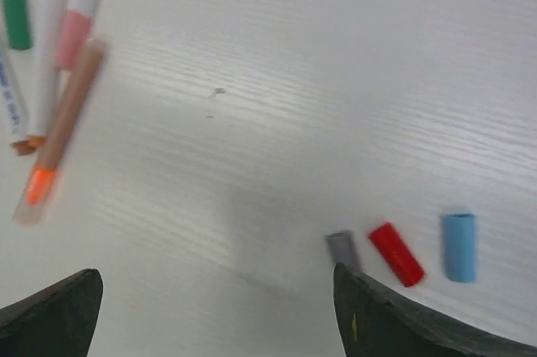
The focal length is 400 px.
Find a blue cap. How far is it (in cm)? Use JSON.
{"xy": [458, 230], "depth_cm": 17.5}
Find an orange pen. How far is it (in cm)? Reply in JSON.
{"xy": [93, 52], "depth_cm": 21.6}
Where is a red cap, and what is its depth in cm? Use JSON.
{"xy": [385, 238], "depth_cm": 18.6}
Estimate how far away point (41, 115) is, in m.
0.237
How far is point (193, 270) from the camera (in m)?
0.225
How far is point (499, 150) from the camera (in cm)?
17.1
